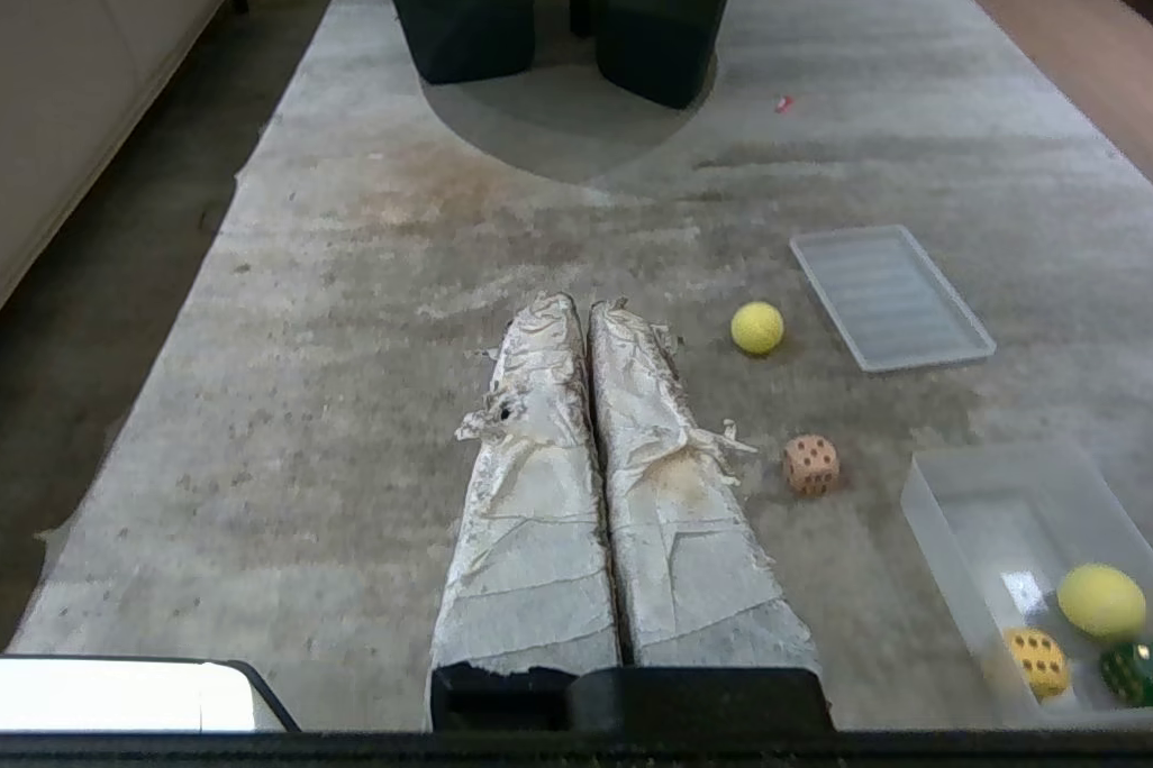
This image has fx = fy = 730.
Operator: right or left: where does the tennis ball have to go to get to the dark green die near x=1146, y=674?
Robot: right
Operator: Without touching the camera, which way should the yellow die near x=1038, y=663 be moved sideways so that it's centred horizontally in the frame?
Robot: left
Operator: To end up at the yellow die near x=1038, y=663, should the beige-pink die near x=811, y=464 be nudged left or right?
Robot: right
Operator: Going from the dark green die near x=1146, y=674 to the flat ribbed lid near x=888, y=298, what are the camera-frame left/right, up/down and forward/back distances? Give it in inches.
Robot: 1.2 to the left; 14.5 up; 15.3 forward
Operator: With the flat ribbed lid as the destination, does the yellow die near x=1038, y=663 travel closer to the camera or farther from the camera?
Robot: farther
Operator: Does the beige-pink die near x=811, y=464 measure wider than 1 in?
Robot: yes
